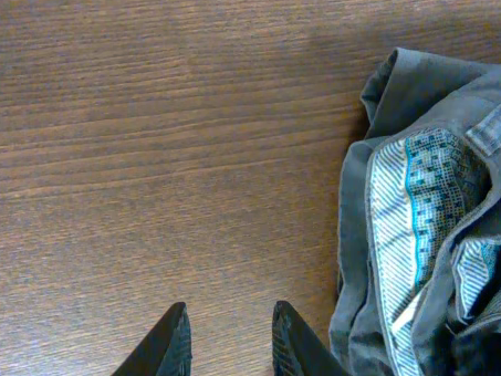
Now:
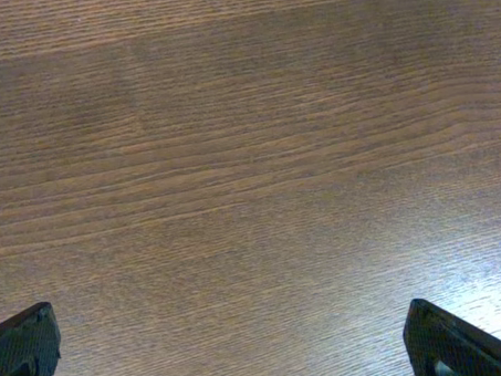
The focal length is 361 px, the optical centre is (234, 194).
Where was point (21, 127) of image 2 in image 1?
[63, 61]
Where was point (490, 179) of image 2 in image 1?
out of view
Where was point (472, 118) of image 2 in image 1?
out of view
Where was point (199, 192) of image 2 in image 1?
[245, 144]
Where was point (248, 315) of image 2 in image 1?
[286, 273]
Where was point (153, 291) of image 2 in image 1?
[192, 242]
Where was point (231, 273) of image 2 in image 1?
[272, 229]
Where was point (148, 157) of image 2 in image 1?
[195, 103]
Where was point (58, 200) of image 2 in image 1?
[99, 142]
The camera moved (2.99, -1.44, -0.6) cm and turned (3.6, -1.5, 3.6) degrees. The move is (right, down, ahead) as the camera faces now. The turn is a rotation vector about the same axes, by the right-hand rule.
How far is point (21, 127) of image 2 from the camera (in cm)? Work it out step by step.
Same point in image 1: (63, 61)
Lens distortion: small
Corrected for the turn = (63, 61) rotated by (-3.6, 1.5, -3.6) degrees = (71, 98)
Parallax in x = 71 - 21 = 50 px
Pixels from centre = 71 - 234 = -163 px
Depth = (focal length * move right - pixels from centre * move ahead) / parallax = (361 * 2.99 - (-163) * (-0.6)) / 50 = (1079.39 - 97.8) / 50 = 981.59 / 50 = 19.6 cm
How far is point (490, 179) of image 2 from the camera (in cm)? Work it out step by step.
Same point in image 1: out of view, so can't triangulate
Estimated depth: about 22.8 cm
